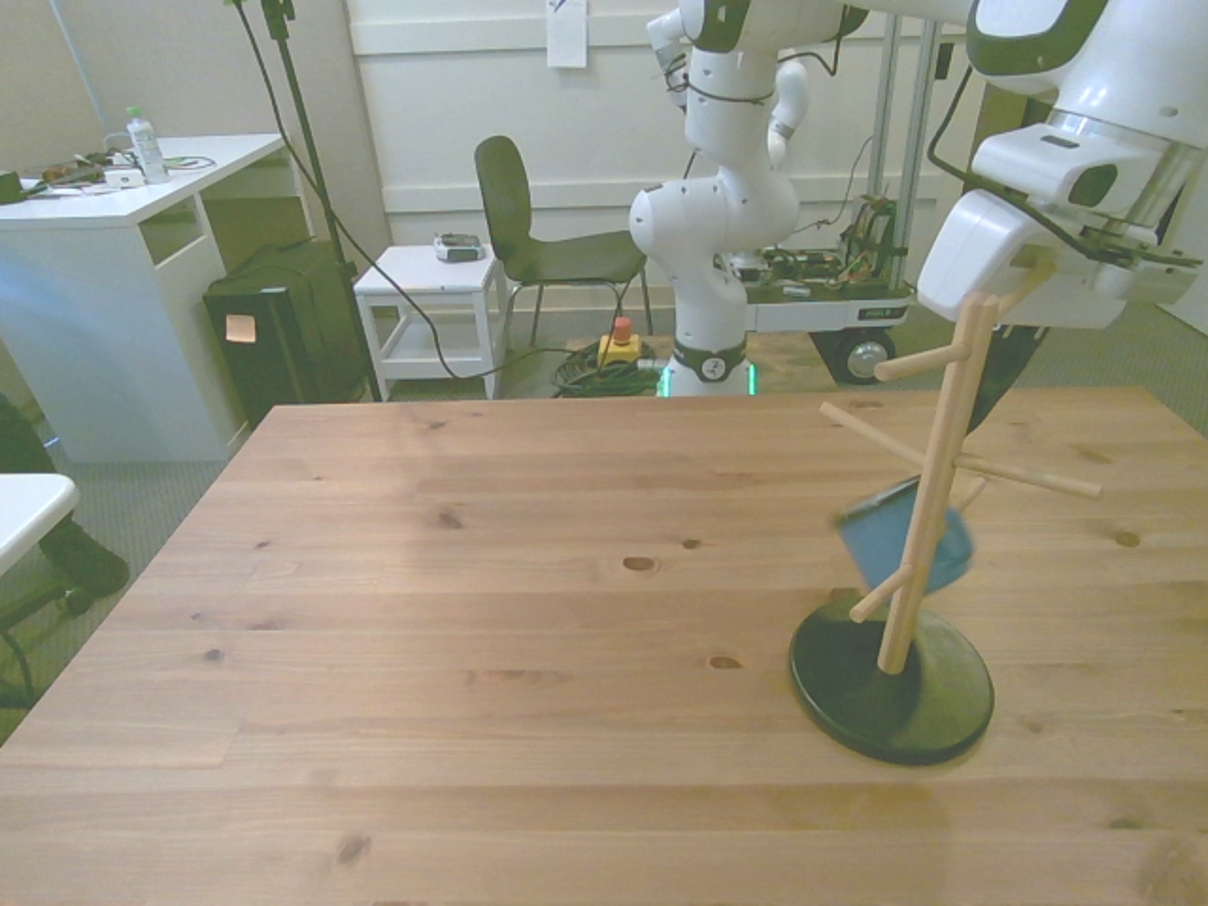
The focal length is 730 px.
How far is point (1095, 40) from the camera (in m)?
0.430
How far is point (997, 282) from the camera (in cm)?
45.1
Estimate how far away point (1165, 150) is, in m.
0.417
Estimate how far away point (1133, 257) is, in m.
0.510
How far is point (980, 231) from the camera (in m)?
0.435
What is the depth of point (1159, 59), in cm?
40.3
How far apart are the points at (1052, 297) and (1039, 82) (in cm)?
13.9
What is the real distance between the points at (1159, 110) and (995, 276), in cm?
11.7
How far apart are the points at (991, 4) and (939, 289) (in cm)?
19.7
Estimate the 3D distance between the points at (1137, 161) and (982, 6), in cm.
15.7
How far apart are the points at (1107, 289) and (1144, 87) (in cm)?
14.5
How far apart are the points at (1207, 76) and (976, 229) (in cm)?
13.4
